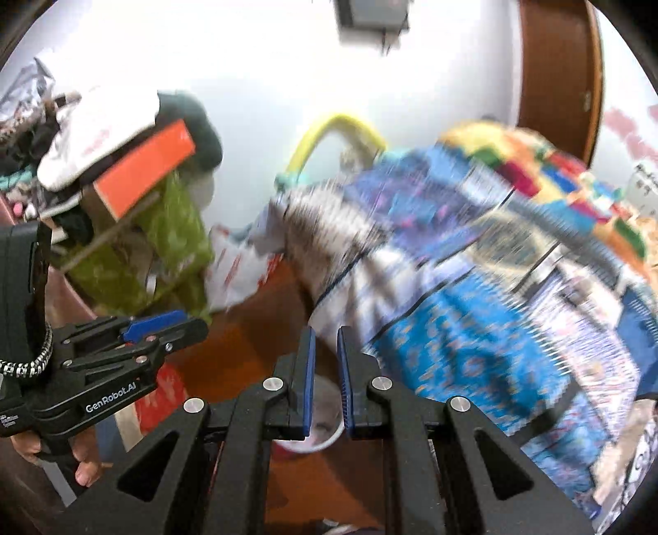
- Q: distance between the spot at [193, 71] and the spot at [479, 368] in millimetres?
- About 1174 mm.
- Work out how far the spot at [374, 336] is from the camera's viewpoint. Give it in millimetres.
- About 388 mm.
- Tell me how far into the scene the spot at [471, 242] sits, measured from the camera. Give it in millimetres.
- About 408 mm.
- Camera distance of the spot at [479, 368] in millimetres?
- About 276 mm.
